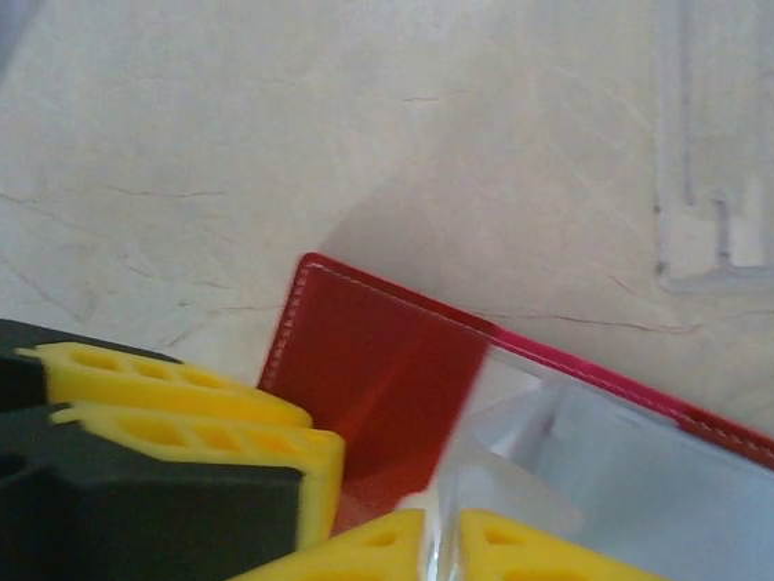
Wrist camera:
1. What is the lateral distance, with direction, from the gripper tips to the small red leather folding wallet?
right 25 millimetres
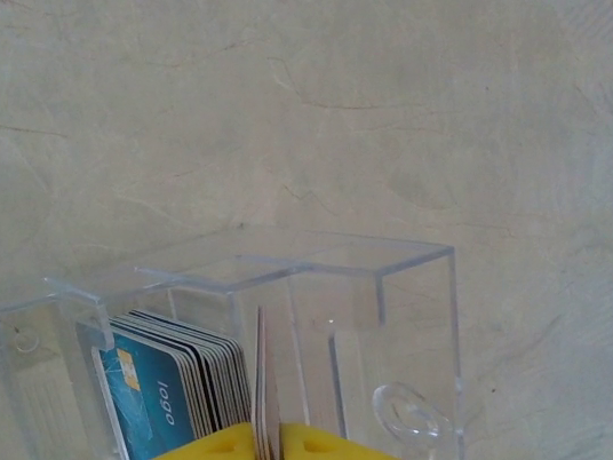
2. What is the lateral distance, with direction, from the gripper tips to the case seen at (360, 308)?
right 46 millimetres
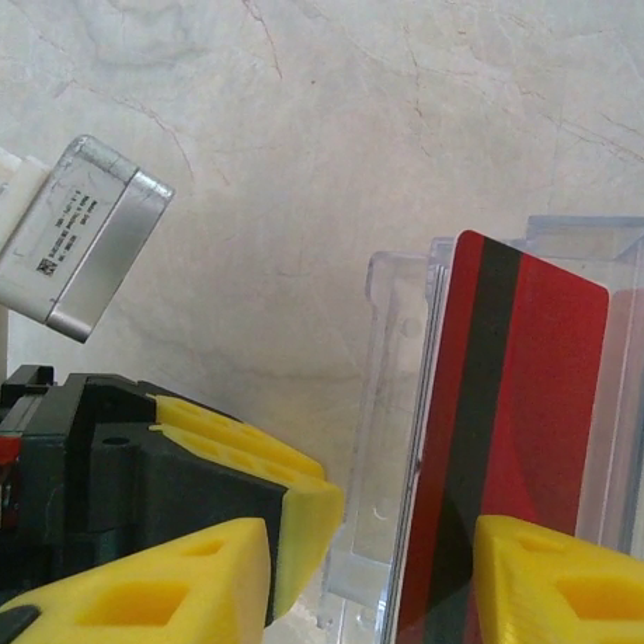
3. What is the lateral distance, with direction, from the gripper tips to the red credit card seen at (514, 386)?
right 26 millimetres
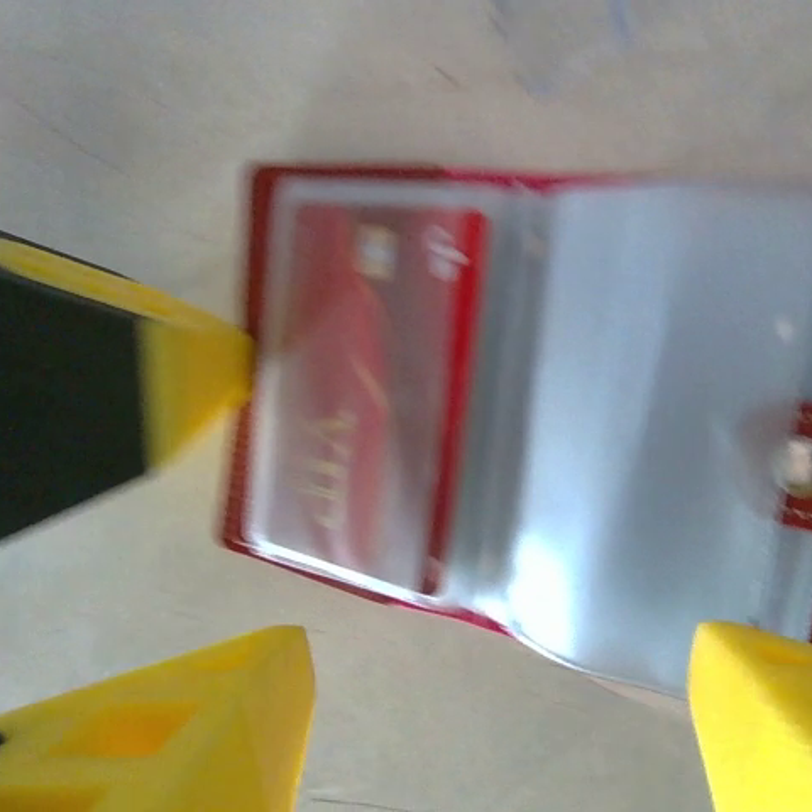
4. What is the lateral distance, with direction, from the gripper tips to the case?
right 19 millimetres
